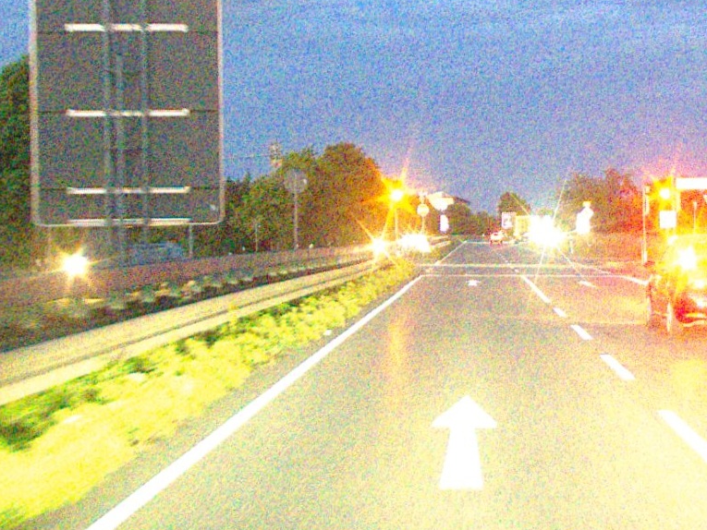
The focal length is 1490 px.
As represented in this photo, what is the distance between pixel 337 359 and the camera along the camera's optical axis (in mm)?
17739

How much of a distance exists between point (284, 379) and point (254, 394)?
1288 millimetres

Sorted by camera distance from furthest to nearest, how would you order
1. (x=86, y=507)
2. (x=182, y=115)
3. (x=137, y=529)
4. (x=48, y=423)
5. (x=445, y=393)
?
(x=182, y=115), (x=445, y=393), (x=48, y=423), (x=86, y=507), (x=137, y=529)

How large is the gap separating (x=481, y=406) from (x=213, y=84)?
8.97 metres

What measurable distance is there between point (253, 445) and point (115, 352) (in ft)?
6.08

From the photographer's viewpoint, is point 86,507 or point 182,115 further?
point 182,115

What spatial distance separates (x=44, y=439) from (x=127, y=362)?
96.2 inches

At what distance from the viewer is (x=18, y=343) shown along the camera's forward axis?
443 inches

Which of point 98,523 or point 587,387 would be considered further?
point 587,387

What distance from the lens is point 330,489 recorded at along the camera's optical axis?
8904 millimetres

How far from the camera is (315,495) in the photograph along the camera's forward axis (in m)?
8.66

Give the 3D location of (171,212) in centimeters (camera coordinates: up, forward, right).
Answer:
(68, 2074, -247)

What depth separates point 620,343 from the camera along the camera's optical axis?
20448 millimetres

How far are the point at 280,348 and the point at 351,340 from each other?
3.10m

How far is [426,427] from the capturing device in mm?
11666

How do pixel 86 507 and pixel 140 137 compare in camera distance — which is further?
pixel 140 137

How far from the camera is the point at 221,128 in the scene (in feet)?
67.8

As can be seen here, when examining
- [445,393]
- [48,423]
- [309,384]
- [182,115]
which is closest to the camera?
[48,423]

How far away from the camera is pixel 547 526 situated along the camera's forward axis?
773cm

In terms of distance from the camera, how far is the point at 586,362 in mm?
17317

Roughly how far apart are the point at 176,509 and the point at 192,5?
1338cm

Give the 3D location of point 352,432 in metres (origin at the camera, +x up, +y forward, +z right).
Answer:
(-1.23, 11.57, 0.00)

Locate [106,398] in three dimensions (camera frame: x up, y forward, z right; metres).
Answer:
(-0.89, 10.66, -1.71)
